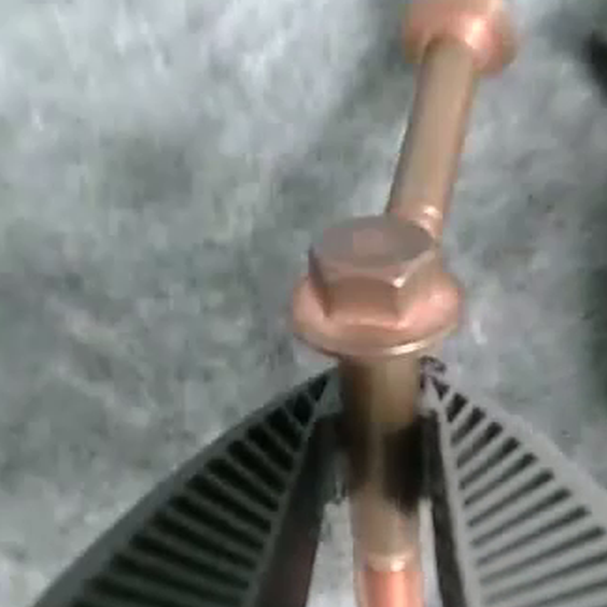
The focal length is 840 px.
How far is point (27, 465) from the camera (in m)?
0.145
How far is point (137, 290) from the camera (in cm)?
14.8
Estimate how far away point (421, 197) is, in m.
0.129
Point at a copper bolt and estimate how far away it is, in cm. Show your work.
Position in the image: (376, 299)
Opposite edges: (293, 313), (443, 335)
Span in pixels = √((443 − 293)² + (335 − 313)²) = 152 px
Real span ≈ 1.9 cm
Distance from the camera = focal length × real span ÷ span in pixels = 840 × 1.9 ÷ 152 = 10.5 cm
